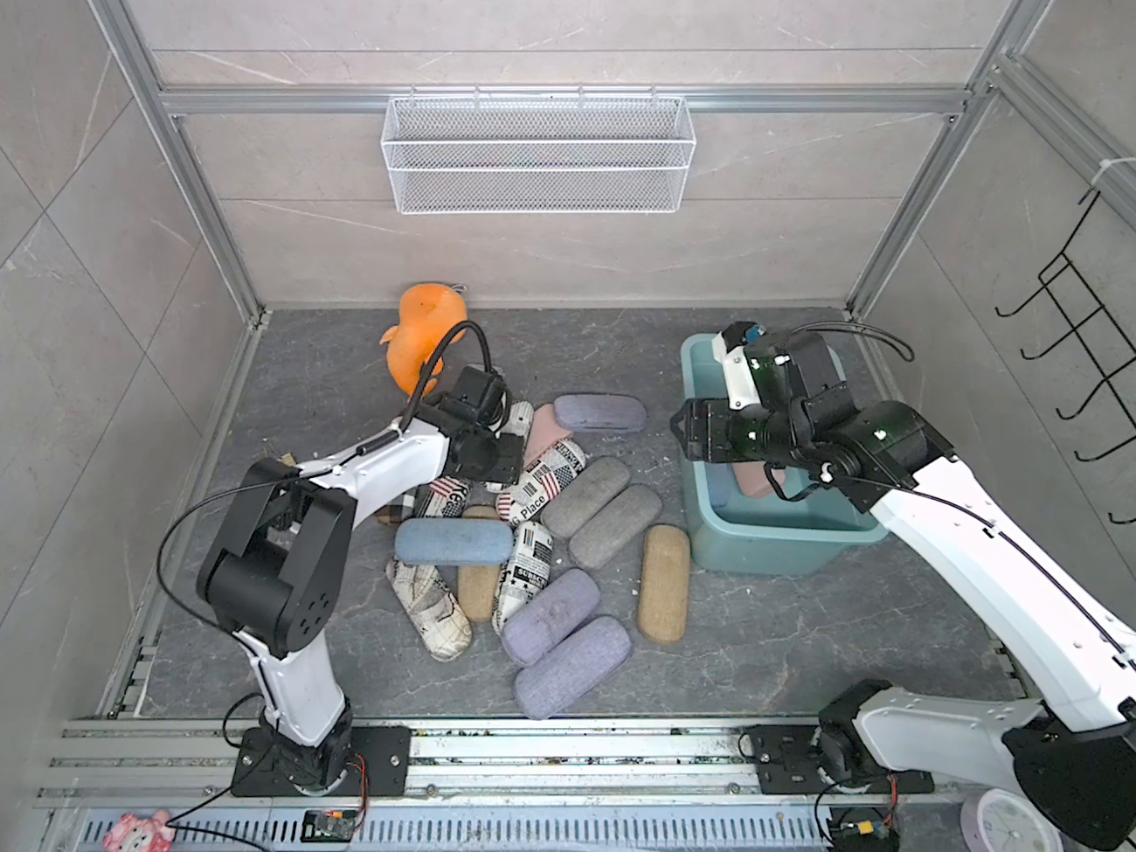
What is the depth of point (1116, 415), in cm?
68.4
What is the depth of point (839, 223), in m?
1.13
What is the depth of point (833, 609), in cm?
87.4
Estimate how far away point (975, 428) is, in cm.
97.8
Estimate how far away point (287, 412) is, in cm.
107.6
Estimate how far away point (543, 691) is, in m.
0.78
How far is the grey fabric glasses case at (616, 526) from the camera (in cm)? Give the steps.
Endpoints: (576, 562), (656, 491)
Real span ~ 16.2 cm
Span in pixels = sqrt((656 - 576)**2 + (562 - 491)**2) = 107 px
Focal length ~ 640 px
Distance from the camera = focal length * real span / span in pixels = 640 * 16.2 / 107 = 96.9 cm
